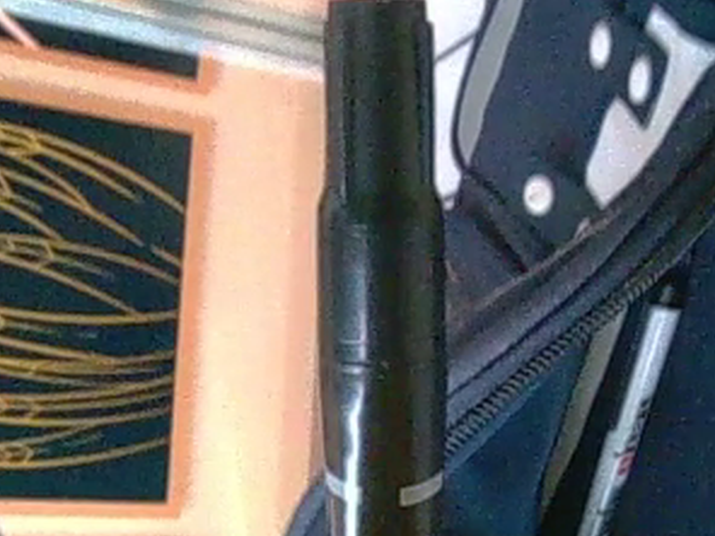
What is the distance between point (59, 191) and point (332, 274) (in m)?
0.728

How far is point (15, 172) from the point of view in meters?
0.749

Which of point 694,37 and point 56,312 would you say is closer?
point 694,37

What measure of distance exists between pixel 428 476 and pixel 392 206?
21 mm

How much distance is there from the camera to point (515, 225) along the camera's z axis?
39.2 cm

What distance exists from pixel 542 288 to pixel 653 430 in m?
0.129

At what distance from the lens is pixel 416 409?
72 mm

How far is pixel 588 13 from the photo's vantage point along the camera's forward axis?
0.379 meters

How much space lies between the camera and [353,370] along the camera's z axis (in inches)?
2.84

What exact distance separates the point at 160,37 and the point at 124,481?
1.181ft

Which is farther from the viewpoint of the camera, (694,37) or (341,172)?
(694,37)

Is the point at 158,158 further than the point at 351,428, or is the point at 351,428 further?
the point at 158,158

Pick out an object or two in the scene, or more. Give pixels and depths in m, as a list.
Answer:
- black marker (382, 274): 0.071 m
- white pen (631, 423): 0.296 m

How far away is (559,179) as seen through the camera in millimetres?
374

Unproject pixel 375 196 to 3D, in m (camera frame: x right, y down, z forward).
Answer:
(0.001, -0.005, 0.070)

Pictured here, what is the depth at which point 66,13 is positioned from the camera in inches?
30.33

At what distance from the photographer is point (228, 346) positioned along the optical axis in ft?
2.606

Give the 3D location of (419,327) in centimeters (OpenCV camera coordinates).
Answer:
(0.5, 0.5, 7.2)
